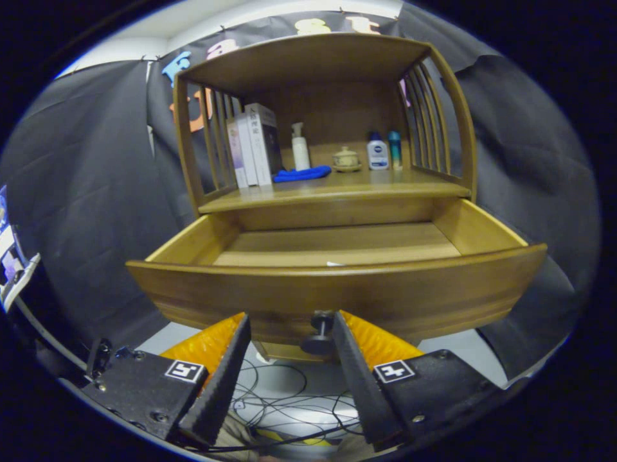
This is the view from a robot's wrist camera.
1. Could you check if the spot at (202, 357) is closer to the camera than 0.2 m?
yes
2. Depth reading at the white pump bottle at (300, 147)? Round it.
0.57 m
3. I'd like the distance from the camera to the blue cloth at (301, 174). Round it.
0.52 m
4. Range to the small lidded jar at (346, 158)? Round it.
0.54 m
5. depth from camera for the spot at (224, 101)
Round it.
0.43 m
6. Which sits further from the lens, the spot at (134, 290) or the spot at (348, 95)?
the spot at (134, 290)
